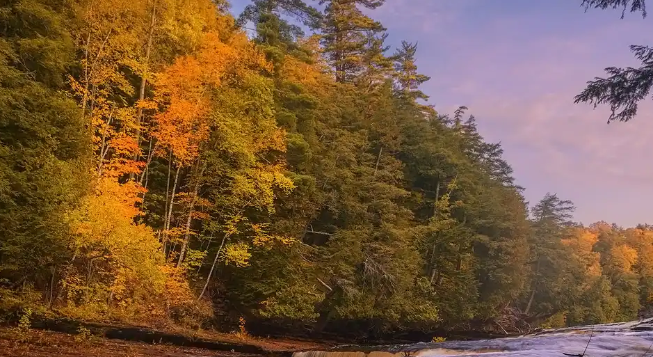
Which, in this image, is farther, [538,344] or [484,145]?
[484,145]

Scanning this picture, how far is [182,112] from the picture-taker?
57.2 ft

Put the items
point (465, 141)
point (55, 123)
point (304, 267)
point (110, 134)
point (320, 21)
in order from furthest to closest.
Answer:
point (465, 141)
point (320, 21)
point (304, 267)
point (110, 134)
point (55, 123)

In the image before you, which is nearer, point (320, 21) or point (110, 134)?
point (110, 134)

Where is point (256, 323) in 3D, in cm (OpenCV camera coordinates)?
(-278, 583, 1975)

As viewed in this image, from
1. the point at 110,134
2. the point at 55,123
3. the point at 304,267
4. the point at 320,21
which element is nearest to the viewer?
the point at 55,123

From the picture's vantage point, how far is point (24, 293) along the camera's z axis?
43.4 feet

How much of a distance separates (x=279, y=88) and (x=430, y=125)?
15293 millimetres

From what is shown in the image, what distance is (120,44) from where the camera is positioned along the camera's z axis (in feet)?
55.9

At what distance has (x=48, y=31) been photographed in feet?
48.8

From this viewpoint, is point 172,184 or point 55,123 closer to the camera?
point 55,123

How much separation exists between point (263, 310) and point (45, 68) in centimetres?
1083

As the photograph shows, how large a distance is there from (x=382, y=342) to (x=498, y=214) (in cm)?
1510

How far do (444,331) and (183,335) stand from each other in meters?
19.4

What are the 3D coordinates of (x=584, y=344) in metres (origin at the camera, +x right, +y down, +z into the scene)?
(7.69, 4.99, 14.63)

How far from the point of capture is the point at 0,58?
42.1 feet

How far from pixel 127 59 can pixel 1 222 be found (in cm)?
697

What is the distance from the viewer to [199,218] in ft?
61.5

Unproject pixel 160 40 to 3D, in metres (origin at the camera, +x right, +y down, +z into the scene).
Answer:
(-5.75, -4.64, 18.53)

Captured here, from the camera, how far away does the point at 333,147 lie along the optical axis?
2486 cm

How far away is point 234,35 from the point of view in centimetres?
2378

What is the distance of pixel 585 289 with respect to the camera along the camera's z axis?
45503 millimetres

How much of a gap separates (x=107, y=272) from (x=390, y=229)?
13.9 m
